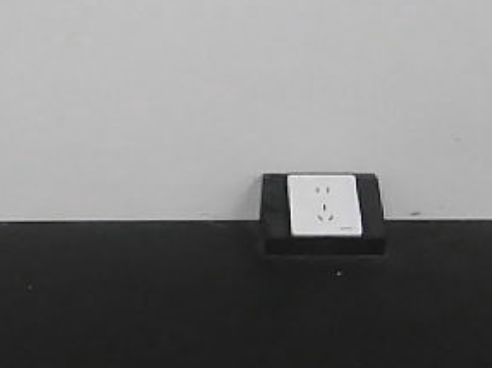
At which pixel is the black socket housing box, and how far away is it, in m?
(301, 214), 1.027 m
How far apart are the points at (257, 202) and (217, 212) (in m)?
0.053
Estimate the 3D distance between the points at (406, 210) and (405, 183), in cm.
3.8
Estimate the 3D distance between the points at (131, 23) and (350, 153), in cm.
31.5
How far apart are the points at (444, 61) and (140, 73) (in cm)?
36.4
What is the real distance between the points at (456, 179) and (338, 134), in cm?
16.8
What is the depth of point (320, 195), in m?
1.038
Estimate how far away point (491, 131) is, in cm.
106.0
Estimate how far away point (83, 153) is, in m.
1.065
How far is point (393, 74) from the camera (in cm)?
102.2
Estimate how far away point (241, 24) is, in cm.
99.8
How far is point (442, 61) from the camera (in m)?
1.019
